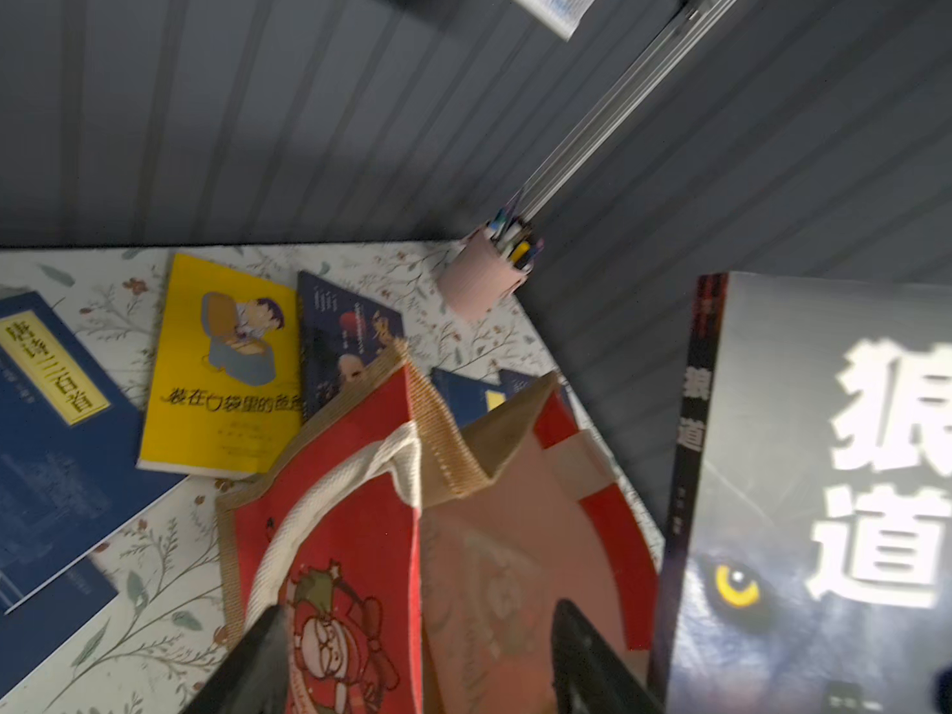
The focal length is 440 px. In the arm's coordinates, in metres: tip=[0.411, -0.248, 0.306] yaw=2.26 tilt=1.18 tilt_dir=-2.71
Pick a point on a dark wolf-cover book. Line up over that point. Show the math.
Dark wolf-cover book: pixel (844, 513)
Going straight down, the gripper lands at: (187, 688)
Gap right in the picture ≈ 0.137 m
Gap up in the picture ≈ 0.035 m
Picture right, in the arm's axes = (cos(yaw), sin(yaw)) = (cos(2.26), sin(2.26)) = (-0.636, 0.772)
Picture up, in the arm's axes = (-sin(yaw), cos(yaw)) = (-0.772, -0.636)
Move = gap right * picture right + gap up * picture up = 0.137 * (-0.636, 0.772) + 0.035 * (-0.772, -0.636) = (-0.114, 0.084) m
New position = tip + move = (0.411, -0.248) + (-0.114, 0.084) = (0.297, -0.164) m
Distance to move = sqrt((-0.114)^2 + 0.084^2) = 0.142 m
Already lined up (within 0.02 m)? 0.142 >= 0.02, so no
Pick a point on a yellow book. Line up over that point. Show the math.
Yellow book: pixel (226, 373)
Going straight down, the gripper lands at: (187, 688)
Gap right in the picture ≈ -0.036 m, after correcting for the viewing angle (in raw pixels, the point is right of the landing spot)
Gap up in the picture ≈ 0.225 m
Picture right, in the arm's axes = (cos(yaw), sin(yaw)) = (cos(2.26), sin(2.26)) = (-0.636, 0.772)
Picture up, in the arm's axes = (-sin(yaw), cos(yaw)) = (-0.772, -0.636)
Move = gap right * picture right + gap up * picture up = -0.036 * (-0.636, 0.772) + 0.225 * (-0.772, -0.636) = (-0.151, -0.171) m
New position = tip + move = (0.411, -0.248) + (-0.151, -0.171) = (0.260, -0.419) m
Distance to move = sqrt((-0.151)^2 + (-0.171)^2) = 0.228 m
Already lined up (within 0.02 m)? 0.228 >= 0.02, so no
